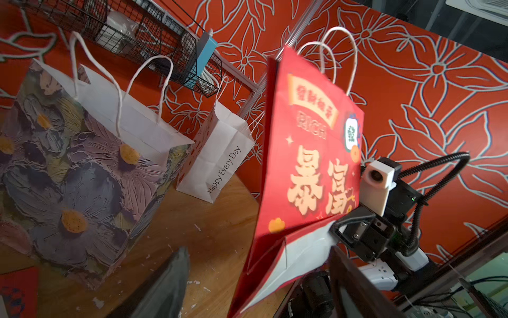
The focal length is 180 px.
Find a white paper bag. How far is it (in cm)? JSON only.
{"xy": [225, 141], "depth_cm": 56.5}
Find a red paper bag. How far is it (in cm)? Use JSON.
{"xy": [313, 117], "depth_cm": 16.7}
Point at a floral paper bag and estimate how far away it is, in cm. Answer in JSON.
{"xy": [82, 191], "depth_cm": 24.4}
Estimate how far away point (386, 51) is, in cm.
71.5
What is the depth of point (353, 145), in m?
0.219
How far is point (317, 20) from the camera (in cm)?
86.9
